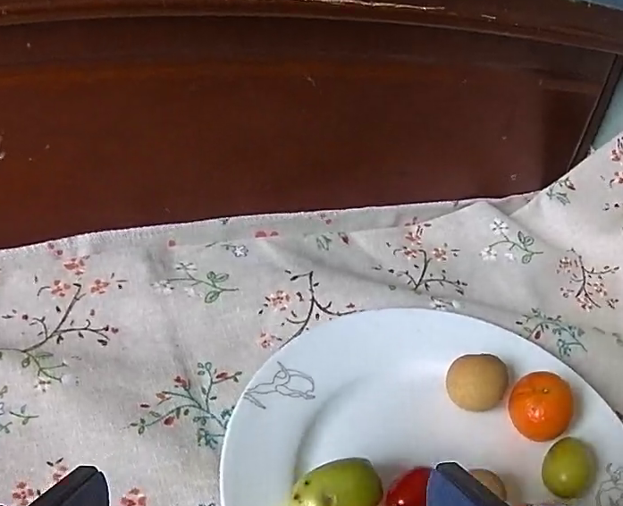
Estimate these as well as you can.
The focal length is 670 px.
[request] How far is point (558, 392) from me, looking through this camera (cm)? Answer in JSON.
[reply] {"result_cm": 29.2}
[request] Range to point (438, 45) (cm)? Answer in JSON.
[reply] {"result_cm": 34.0}
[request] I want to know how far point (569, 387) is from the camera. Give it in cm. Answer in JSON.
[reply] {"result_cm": 29.8}
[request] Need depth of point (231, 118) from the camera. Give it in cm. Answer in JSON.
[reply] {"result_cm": 32.8}
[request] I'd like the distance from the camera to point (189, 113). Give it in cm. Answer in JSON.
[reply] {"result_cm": 31.7}
